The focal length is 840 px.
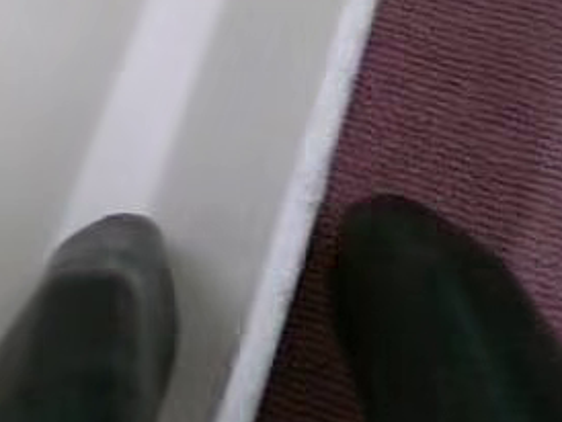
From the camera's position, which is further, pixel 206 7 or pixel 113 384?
pixel 206 7

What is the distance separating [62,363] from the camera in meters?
0.065

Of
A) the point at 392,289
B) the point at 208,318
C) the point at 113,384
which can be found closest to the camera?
the point at 113,384

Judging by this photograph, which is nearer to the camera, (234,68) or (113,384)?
(113,384)

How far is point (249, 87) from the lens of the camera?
0.127 metres

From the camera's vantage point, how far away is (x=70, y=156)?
125 millimetres

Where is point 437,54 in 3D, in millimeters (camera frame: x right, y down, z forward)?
(21, -21, 115)

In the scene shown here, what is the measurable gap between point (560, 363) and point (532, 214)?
1.55 inches

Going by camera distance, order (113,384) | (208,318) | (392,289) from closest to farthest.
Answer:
(113,384)
(392,289)
(208,318)

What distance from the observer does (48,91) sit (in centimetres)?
12.7

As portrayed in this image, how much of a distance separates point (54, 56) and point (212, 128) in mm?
28

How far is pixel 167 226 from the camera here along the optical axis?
0.121 metres

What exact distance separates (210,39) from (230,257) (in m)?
0.035

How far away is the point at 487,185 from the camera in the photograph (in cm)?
11.1

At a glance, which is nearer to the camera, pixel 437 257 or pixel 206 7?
pixel 437 257

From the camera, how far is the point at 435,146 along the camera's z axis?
0.112 metres

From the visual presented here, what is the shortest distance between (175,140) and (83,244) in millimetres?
30

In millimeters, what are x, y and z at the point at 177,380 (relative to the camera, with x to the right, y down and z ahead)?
(-13, 21, 105)

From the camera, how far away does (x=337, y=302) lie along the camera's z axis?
0.323 ft

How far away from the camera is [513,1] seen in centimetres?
11.8

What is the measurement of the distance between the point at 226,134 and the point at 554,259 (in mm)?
48

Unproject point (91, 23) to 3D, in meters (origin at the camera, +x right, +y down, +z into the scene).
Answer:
(-0.030, -0.030, 0.129)
